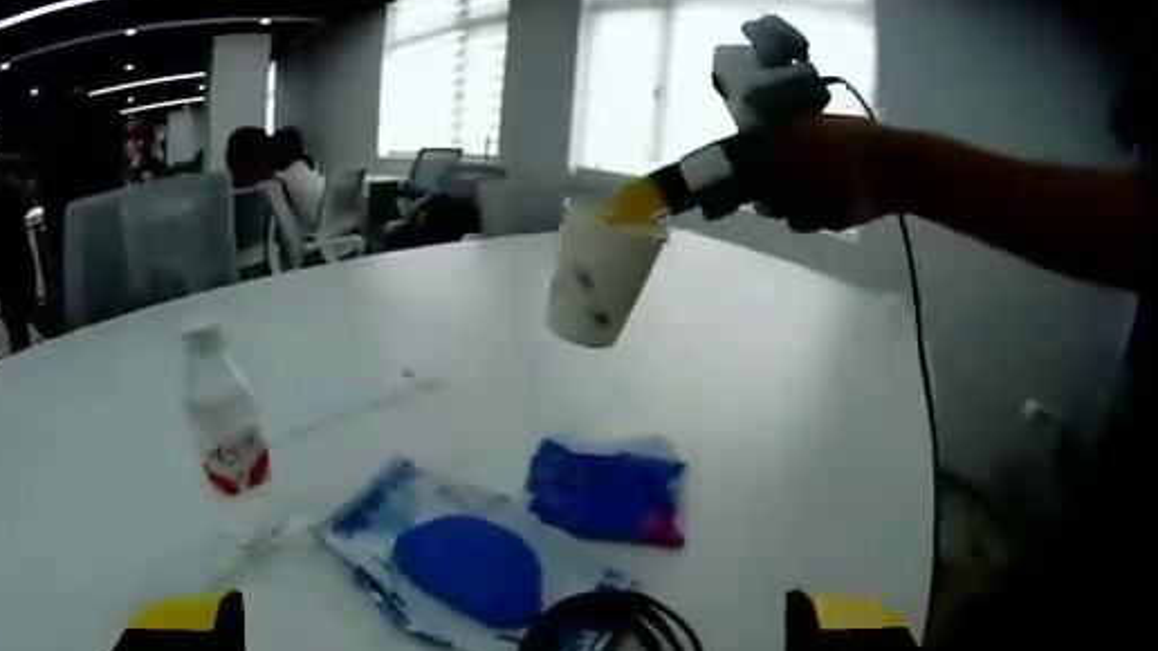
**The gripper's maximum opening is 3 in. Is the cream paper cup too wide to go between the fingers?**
no

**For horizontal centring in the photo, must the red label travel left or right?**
right

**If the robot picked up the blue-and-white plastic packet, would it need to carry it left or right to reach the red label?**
left

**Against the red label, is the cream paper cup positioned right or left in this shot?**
right

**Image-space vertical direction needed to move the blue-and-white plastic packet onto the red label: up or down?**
up

